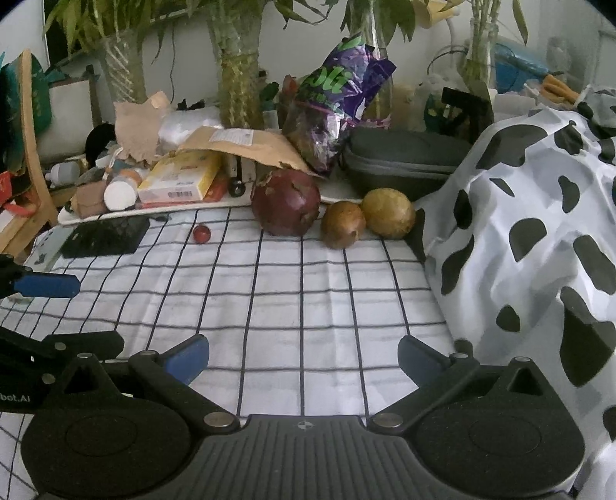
1. If this photo were placed immediately to the right of another photo, would the small red fruit at <201, 234> be closer to the join than to this photo's outer edge?
Yes
2. To centre the small red fruit at <201, 234> in the photo, should the camera be panned right or left?
Left
